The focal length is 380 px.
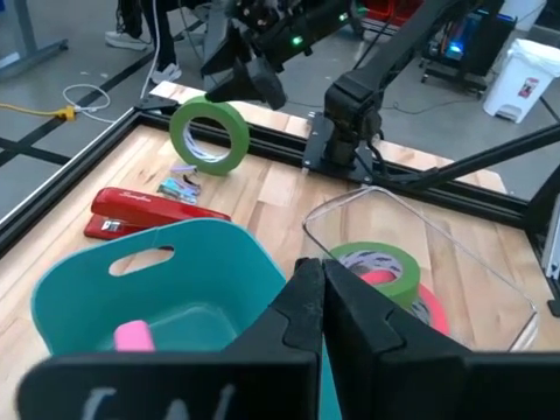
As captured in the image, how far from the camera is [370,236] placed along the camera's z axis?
58.0cm

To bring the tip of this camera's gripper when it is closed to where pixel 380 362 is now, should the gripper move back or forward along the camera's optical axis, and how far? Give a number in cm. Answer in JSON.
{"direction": "back", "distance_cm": 5.1}

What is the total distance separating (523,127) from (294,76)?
83.86 inches

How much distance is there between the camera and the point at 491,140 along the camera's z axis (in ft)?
9.894

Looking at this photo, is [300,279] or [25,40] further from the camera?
[25,40]

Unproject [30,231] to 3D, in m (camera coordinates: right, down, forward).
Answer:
(-0.304, 0.026, 0.465)

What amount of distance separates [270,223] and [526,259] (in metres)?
0.430

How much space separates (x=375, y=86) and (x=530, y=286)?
38.6 cm

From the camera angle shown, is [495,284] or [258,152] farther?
[258,152]

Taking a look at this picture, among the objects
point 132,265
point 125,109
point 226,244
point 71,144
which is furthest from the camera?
point 125,109

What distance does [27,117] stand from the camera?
80.60 inches

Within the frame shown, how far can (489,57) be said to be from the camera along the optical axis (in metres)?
3.637

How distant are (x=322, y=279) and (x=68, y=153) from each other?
210.8 cm

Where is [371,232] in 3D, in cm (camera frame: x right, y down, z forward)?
(14.3, 3.6, 58.8)

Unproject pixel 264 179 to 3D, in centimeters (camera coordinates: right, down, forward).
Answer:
(-2.6, -5.2, 63.5)

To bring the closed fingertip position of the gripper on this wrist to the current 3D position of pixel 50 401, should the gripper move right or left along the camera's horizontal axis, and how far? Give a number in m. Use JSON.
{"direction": "left", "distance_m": 0.035}

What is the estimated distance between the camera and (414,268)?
45.7 centimetres

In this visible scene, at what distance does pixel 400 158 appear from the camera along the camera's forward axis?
2.509ft

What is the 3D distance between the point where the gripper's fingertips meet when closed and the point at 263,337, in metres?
0.049

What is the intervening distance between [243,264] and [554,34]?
19.765ft

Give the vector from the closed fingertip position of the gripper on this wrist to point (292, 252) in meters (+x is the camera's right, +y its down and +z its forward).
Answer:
(0.004, 0.039, 0.415)

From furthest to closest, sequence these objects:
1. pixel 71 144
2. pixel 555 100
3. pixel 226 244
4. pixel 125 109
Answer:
pixel 555 100 → pixel 125 109 → pixel 71 144 → pixel 226 244

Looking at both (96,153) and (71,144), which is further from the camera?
(71,144)

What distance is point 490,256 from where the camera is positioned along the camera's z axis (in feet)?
1.964

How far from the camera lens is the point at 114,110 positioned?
2.254m

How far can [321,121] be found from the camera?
0.769 metres

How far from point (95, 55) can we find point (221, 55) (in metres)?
2.708
